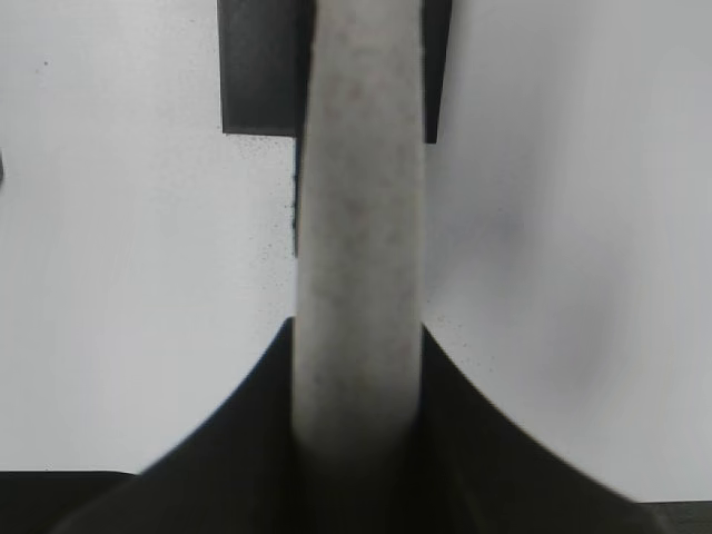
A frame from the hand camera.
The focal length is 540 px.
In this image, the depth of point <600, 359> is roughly 25.3cm.
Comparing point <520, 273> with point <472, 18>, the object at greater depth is point <520, 273>.
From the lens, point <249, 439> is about 7.4cm away.
